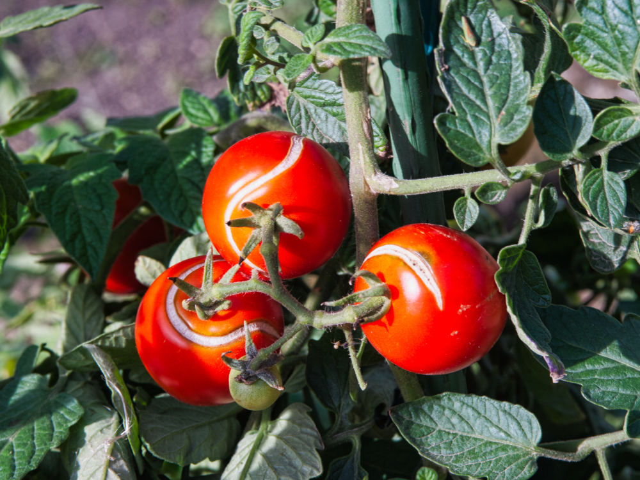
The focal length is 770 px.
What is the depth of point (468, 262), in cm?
32.6
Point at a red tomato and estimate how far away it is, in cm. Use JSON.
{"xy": [434, 299], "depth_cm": 32.0}
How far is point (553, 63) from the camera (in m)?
0.35
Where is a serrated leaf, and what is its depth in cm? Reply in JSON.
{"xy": [526, 301], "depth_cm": 34.0}
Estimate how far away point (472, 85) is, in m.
0.32
